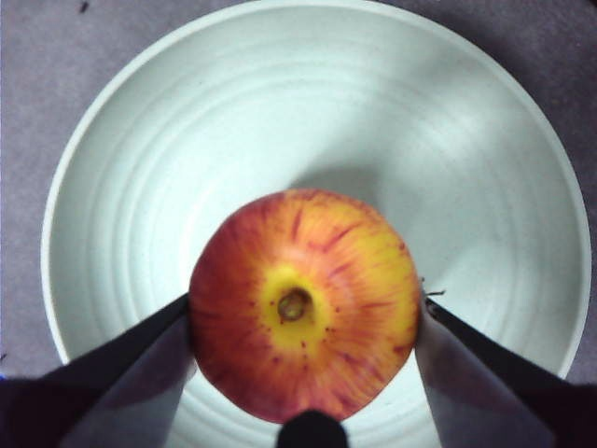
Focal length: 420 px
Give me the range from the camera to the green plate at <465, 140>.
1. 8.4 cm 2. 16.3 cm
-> 2
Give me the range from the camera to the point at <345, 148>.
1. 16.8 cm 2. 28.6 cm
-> 1
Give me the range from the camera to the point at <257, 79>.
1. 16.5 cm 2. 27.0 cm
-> 1
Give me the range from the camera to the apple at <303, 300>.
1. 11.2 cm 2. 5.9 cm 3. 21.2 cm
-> 1
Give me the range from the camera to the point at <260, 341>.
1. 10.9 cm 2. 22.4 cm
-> 1
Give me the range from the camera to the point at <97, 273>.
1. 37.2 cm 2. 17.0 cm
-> 2
